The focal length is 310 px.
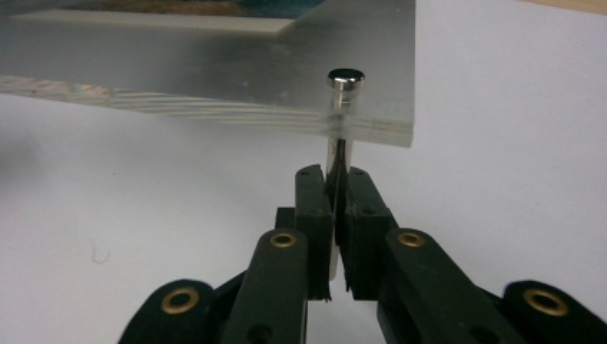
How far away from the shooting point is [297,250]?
0.07 metres

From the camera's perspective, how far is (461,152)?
170 millimetres

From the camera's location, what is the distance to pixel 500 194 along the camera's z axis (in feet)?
0.50

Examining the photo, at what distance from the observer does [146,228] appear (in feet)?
0.52

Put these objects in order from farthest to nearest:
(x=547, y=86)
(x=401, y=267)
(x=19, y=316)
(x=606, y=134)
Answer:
1. (x=547, y=86)
2. (x=606, y=134)
3. (x=19, y=316)
4. (x=401, y=267)

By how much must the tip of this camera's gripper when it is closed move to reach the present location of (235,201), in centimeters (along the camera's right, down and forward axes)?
(-4.4, 0.9, 5.2)

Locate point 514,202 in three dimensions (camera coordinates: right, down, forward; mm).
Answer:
(102, 15, 148)

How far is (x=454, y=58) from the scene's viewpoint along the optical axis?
0.737ft

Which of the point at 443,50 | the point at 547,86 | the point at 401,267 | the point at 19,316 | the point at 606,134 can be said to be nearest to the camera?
the point at 401,267

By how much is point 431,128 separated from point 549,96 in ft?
0.26

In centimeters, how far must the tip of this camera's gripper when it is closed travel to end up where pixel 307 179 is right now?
2.3

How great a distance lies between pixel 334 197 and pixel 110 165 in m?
0.17

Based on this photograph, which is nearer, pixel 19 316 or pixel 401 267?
pixel 401 267

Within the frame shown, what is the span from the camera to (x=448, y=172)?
0.16m

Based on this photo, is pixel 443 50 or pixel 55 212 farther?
pixel 443 50

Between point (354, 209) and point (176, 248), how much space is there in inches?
4.30

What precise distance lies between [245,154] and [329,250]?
0.12 m

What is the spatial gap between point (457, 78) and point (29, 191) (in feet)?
0.92

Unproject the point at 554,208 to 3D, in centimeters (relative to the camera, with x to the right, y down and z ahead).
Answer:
(11.8, 1.7, 14.4)

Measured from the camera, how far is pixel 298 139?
0.619 feet

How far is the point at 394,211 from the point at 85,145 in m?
0.20

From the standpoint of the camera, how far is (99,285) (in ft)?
0.47

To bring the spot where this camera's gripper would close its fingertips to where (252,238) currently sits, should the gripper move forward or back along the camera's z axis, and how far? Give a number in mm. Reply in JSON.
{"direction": "forward", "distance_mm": 38}

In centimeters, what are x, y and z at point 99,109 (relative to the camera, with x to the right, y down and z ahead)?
(-15.1, -4.6, 22.9)

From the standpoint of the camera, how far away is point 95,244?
0.512 ft

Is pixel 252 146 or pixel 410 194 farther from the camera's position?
pixel 252 146

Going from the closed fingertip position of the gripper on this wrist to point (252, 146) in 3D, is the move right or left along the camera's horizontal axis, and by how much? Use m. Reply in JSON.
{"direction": "left", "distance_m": 0.039}
